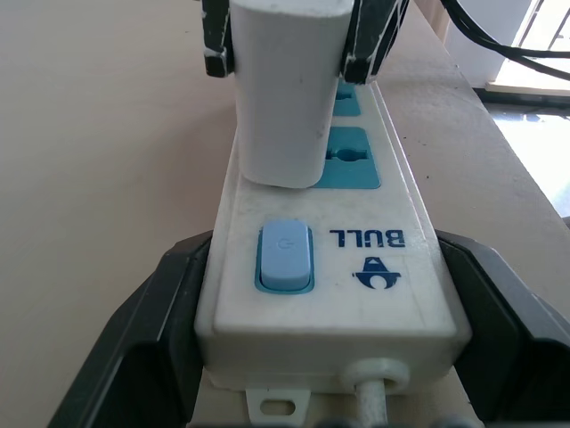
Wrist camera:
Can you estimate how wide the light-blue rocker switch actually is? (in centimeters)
1.2 centimetres
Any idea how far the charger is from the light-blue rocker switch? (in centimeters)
3.8 centimetres
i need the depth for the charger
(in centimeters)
7.9 centimetres
